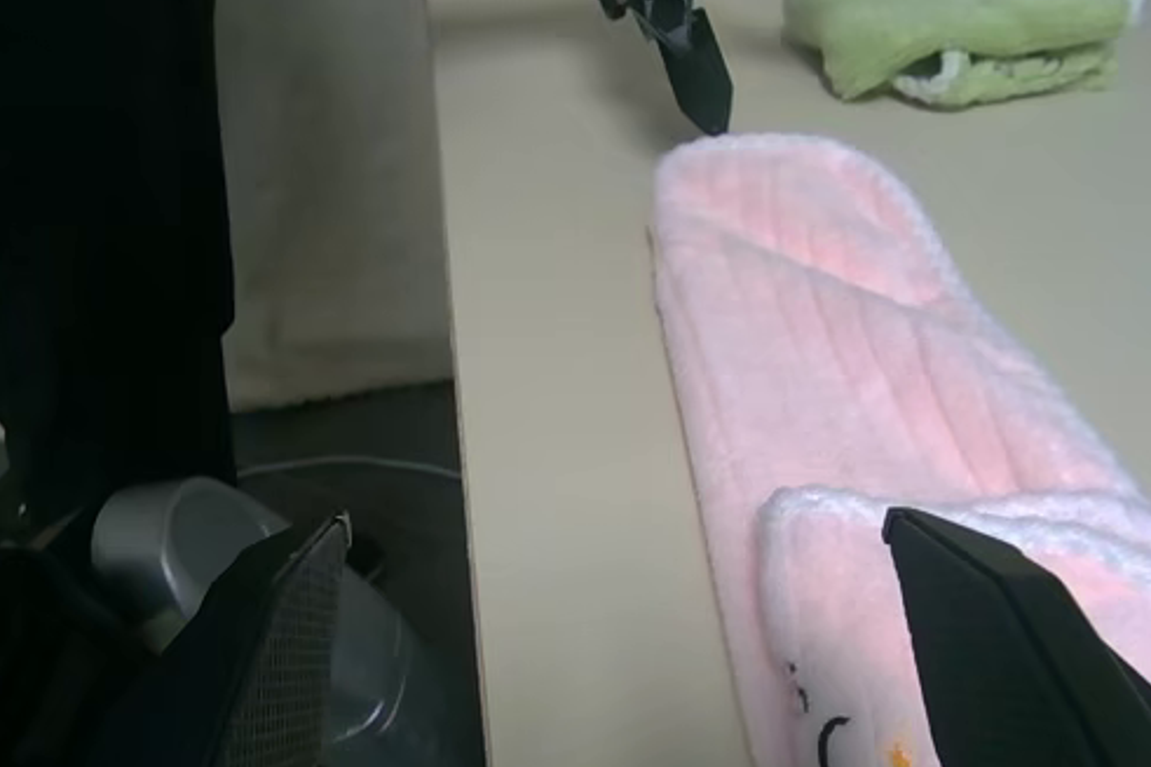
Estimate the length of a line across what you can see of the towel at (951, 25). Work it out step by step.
Physical span: about 15.8 cm
Endpoints: (786, 25), (1131, 25)
Span in pixels = 1131 - 786 = 345 px
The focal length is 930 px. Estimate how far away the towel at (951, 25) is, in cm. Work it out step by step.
Distance from the camera = focal length * physical span / span in pixels = 930 * 15.8 / 345 = 42.6 cm
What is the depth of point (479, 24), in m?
0.539
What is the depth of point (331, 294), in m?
1.209
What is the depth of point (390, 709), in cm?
54.1
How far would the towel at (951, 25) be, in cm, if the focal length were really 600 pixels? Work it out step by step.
Distance from the camera = focal length * physical span / span in pixels = 600 * 15.8 / 345 = 27.5 cm
